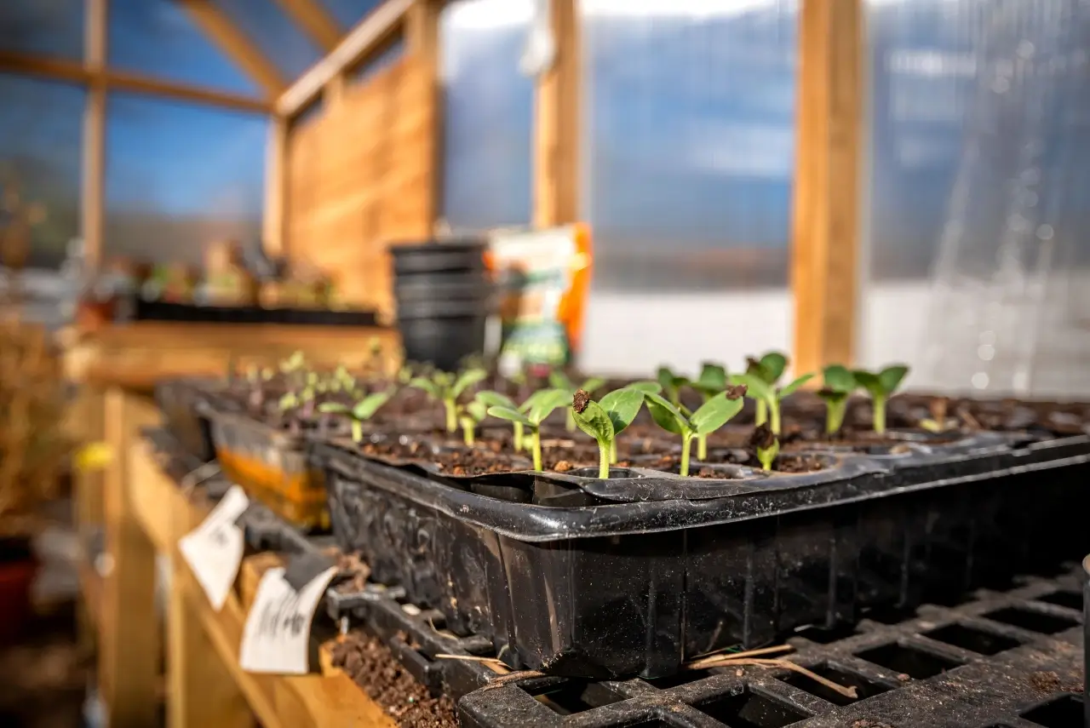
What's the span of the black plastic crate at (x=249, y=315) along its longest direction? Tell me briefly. 0.56 m, roughly.
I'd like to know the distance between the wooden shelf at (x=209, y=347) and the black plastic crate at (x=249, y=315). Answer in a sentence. I'd say 0.12 m.
